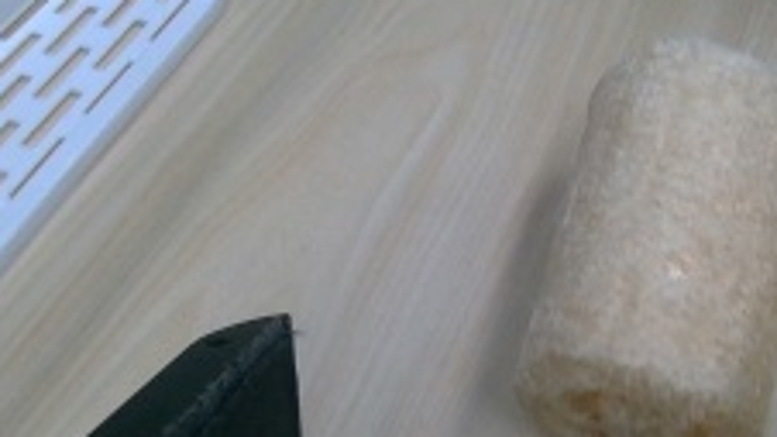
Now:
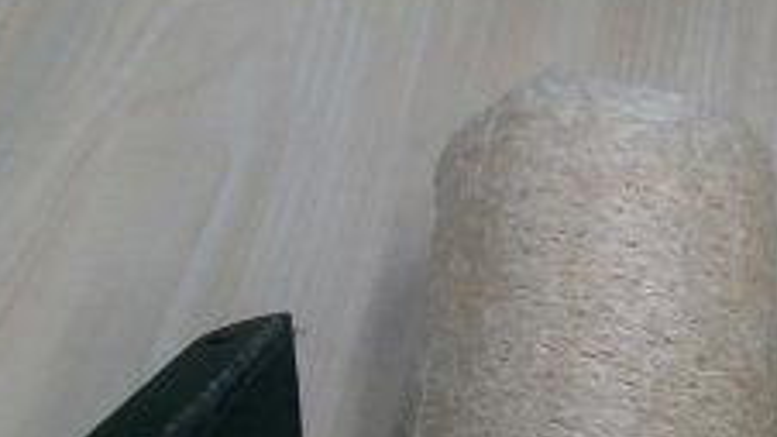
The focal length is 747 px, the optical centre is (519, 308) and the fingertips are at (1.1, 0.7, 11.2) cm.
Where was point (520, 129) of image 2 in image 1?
[651, 62]
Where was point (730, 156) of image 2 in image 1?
out of view
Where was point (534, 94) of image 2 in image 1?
[662, 45]
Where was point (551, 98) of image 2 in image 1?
[672, 47]
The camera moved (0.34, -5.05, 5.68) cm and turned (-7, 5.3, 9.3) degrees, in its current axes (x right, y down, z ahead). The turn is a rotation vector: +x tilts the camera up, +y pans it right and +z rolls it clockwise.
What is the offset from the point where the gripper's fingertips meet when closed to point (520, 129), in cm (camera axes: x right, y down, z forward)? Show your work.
Match in image 1: (651, 62)
Lens distortion: small
With the camera's turn undone = (651, 62) rotated by (7, -5.3, -9.3) degrees = (535, -54)
Parallax in y = -54 - 129 = -183 px
Pixels from centre = -54 - 308 = -362 px
Depth = (focal length * move down - pixels from centre * move ahead) / parallax = (747 * (-5.05) - (-362) * 5.68) / (-183) = (-3772.35 - (-2056.16)) / (-183) = -1716.19 / (-183) = 9.4 cm
Right of the camera = (x - centre x) * depth / focal length = (520 - 519) * 9.4 / 747 = 0.0 cm
Down from the camera = (y - centre y) * depth / focal length = (129 - 308) * 9.4 / 747 = -2.3 cm
From the fingertips = (right, down, depth) - fingertips = (0.0, -2.3, 9.4) - (1.1, 0.7, 11.2) = (-1.1, -3.0, -1.8) cm
If I closed now, would that point be between the fingertips? no
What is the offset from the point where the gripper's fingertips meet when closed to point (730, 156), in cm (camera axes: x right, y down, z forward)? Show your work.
Match in image 1: out of view, so can't triangulate
Depth by eye: about 9.5 cm
Right of the camera = (x - centre x) * depth / focal length = (730 - 519) * 9.5 / 747 = 2.7 cm
Down from the camera = (y - centre y) * depth / focal length = (156 - 308) * 9.5 / 747 = -1.9 cm
From the fingertips = (right, down, depth) - fingertips = (2.7, -1.9, 9.5) - (1.1, 0.7, 11.2) = (1.6, -2.6, -1.7) cm
If I closed now, would that point be between the fingertips? no
